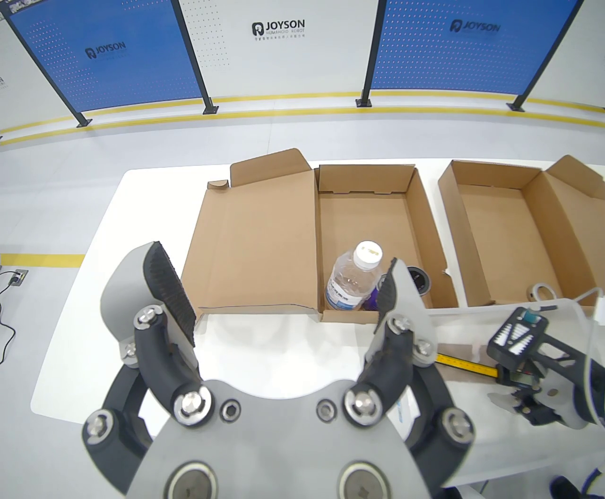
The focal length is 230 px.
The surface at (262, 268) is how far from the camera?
0.41 metres
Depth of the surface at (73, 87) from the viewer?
2.04 metres
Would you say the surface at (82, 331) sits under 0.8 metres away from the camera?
yes
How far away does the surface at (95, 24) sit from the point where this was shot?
1.58 metres
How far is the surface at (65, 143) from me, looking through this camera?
2.16 metres
